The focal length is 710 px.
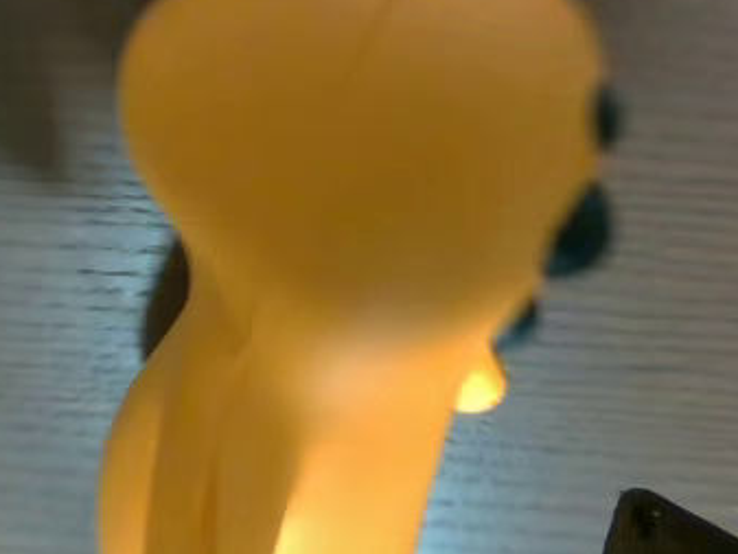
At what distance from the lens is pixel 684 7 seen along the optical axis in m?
0.14

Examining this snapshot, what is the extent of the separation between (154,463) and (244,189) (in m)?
0.05

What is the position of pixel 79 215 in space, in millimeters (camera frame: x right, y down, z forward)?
(-60, -13, 142)

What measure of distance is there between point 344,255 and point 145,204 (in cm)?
7.3

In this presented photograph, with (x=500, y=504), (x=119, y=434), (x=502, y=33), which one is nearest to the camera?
(x=502, y=33)

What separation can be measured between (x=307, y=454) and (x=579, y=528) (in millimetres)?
127

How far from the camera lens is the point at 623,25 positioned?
14.5cm

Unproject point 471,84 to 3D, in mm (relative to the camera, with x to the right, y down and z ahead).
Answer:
(11, -22, 83)

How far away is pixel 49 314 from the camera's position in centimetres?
14.9

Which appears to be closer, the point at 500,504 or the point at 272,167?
the point at 272,167

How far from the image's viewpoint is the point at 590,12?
0.14m

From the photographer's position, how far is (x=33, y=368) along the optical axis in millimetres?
154

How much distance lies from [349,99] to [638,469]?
14.5 cm

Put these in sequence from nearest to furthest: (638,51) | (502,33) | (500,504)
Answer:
(502,33) < (638,51) < (500,504)

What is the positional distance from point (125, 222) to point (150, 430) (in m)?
0.05

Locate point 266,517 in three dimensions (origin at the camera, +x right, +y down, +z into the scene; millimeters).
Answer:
(-14, 32, 94)

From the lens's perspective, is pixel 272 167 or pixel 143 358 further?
pixel 143 358

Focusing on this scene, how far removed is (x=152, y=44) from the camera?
0.10 m

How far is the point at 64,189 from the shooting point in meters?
0.14

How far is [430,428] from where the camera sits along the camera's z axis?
0.335ft

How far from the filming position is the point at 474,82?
0.271 ft

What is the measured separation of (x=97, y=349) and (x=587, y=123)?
11.4 cm

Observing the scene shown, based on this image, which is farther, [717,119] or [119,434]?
[717,119]
